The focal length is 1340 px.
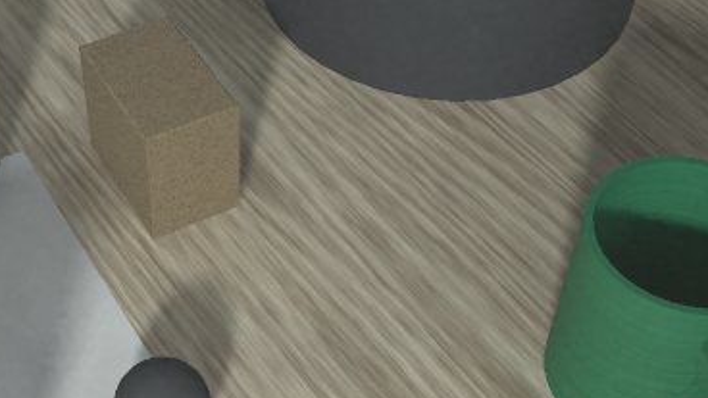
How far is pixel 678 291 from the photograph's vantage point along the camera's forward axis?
1.831ft

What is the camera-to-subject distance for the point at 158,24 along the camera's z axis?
583 mm

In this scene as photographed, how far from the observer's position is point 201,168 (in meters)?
0.564

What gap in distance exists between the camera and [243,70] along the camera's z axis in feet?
2.155
